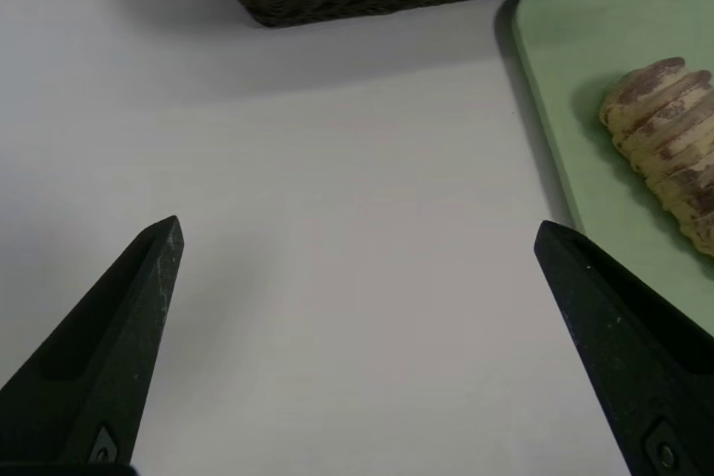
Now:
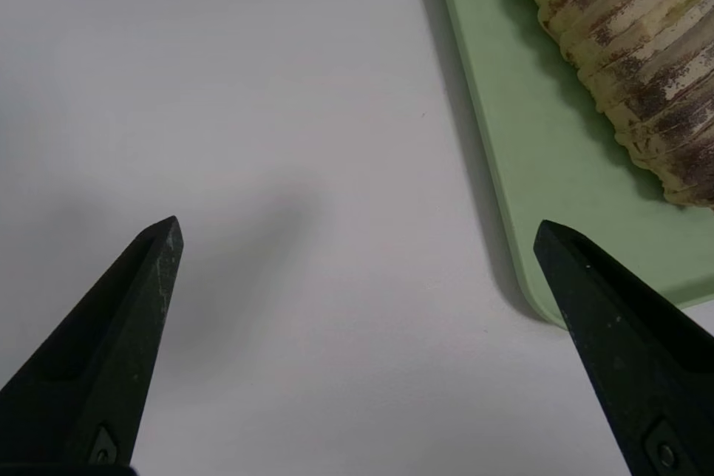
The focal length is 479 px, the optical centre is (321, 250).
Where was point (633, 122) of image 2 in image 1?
[694, 216]
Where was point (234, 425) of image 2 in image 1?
[380, 440]
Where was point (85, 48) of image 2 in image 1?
[285, 148]
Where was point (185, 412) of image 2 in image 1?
[341, 425]
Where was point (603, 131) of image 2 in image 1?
[669, 225]
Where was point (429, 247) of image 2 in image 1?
[535, 306]
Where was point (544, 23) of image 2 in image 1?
[618, 144]
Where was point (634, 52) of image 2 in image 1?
[691, 166]
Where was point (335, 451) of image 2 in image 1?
[462, 472]
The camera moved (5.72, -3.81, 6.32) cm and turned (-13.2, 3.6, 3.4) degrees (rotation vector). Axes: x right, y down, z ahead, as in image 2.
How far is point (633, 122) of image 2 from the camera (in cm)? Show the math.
Match in image 1: (694, 216)
Lens distortion: small
With the camera's turn undone = (694, 216) rotated by (13.2, -3.6, -3.4) degrees = (658, 84)
Shift in y = 84 - 122 = -38 px
Pixels from centre = 84 - 250 = -166 px
Depth = (focal length · move down - pixels from centre · move ahead) / shift = (479 · (-3.81) - (-166) · 6.32) / (-38) = (-1824.99 - (-1049.12)) / (-38) = -775.87 / (-38) = 20.4 cm
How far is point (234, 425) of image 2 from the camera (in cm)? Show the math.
Match in image 1: (380, 440)
Lens distortion: small
With the camera's turn undone = (380, 440) rotated by (13.2, -3.6, -3.4) degrees = (354, 318)
Shift in x = 354 - 234 = 120 px
Pixels from centre = 354 - 321 = 33 px
Depth = (focal length · move right - pixels from centre · move ahead) / shift = (479 · 5.72 - 33 · 6.32) / 120 = (2739.88 - 208.56) / 120 = 2531.32 / 120 = 21.1 cm
